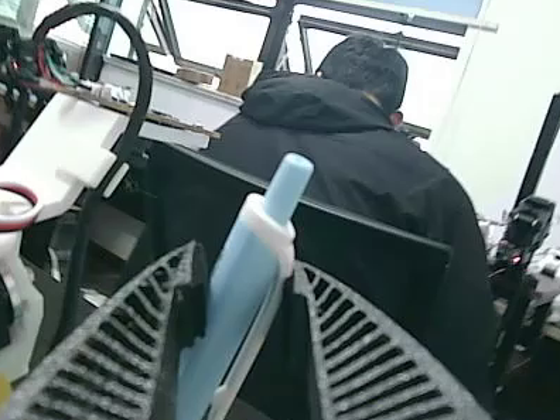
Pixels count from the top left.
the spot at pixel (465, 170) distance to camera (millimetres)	2197
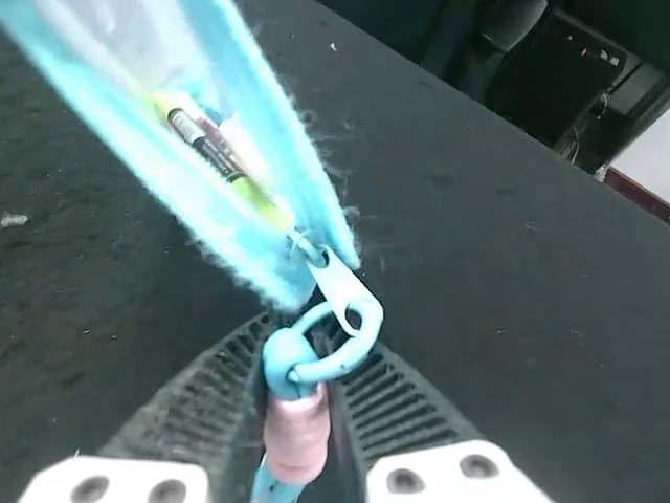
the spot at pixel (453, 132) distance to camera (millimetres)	394
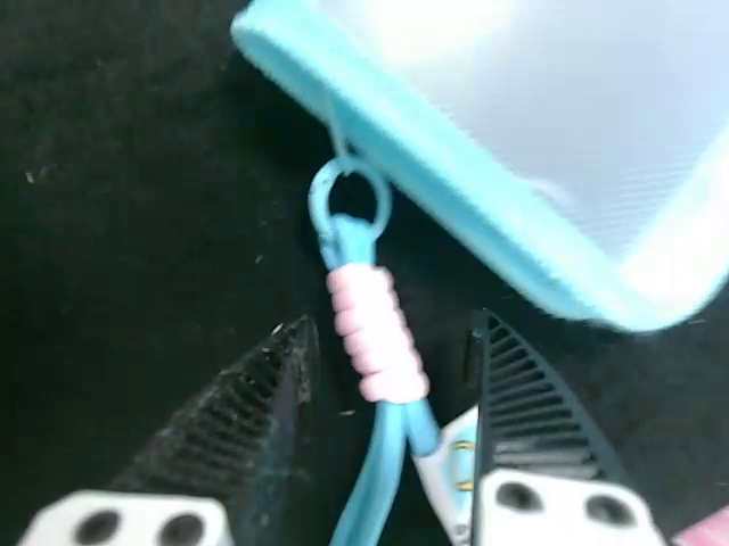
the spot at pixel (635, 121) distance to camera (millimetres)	149
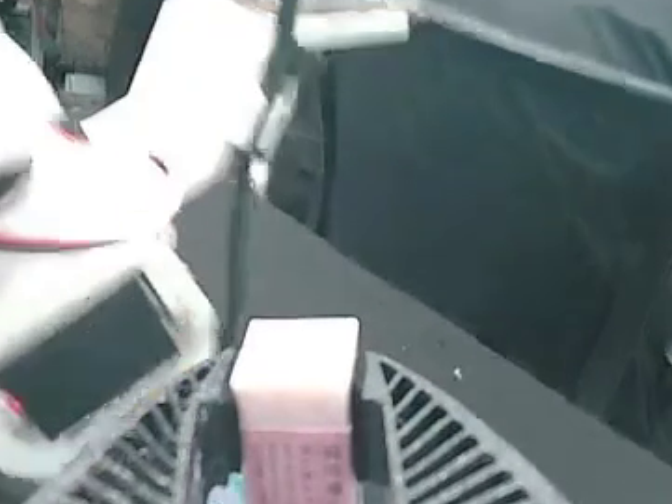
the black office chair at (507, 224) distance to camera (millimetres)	780
